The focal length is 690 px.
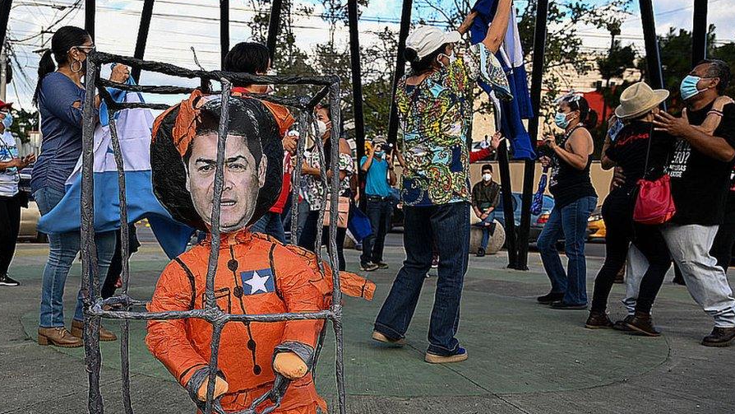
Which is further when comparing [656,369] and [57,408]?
[656,369]

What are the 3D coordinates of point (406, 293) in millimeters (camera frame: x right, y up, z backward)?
(229, -508, -4087)

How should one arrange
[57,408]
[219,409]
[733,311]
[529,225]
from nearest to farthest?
[219,409]
[57,408]
[733,311]
[529,225]

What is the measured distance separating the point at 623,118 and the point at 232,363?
3.77 metres

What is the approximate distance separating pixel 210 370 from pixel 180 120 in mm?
733

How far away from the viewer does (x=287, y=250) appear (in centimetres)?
210

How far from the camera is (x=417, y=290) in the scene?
13.5 ft

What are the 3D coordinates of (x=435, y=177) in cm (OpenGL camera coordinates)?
(38, 17, -388)

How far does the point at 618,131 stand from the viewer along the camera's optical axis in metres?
5.68

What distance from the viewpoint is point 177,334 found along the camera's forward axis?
1923 millimetres

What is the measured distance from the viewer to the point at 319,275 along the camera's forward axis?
2.09 meters

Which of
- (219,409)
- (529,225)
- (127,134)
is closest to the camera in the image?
(219,409)

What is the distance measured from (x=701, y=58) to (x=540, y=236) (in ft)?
8.30

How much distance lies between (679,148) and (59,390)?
13.3 ft

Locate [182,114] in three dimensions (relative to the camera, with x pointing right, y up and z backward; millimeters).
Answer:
(-533, 266, -1993)

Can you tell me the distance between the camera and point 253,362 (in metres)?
2.00

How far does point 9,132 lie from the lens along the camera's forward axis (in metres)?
6.83

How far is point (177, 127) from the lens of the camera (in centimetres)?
201

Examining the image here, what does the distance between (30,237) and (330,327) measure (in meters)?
11.3

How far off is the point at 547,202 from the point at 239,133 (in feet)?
43.7

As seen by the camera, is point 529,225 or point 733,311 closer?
point 733,311

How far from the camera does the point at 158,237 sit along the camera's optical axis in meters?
4.20

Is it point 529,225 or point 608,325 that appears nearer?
point 608,325
